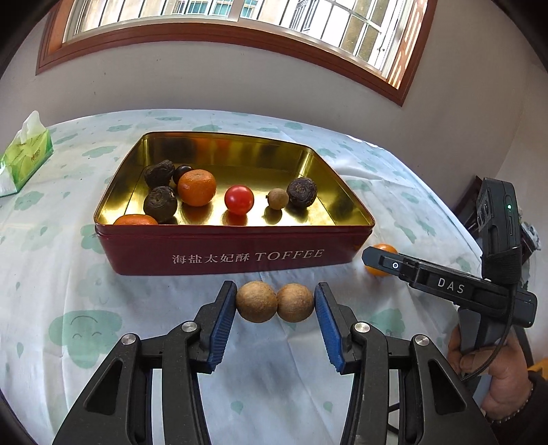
Q: Not the length, the width: how wide is the red tomato, in millimetres?
A: Something like 29 mm.
Q: What's the range from the camera to the small orange at (197, 186), in millimetres?
A: 192 mm, roughly.
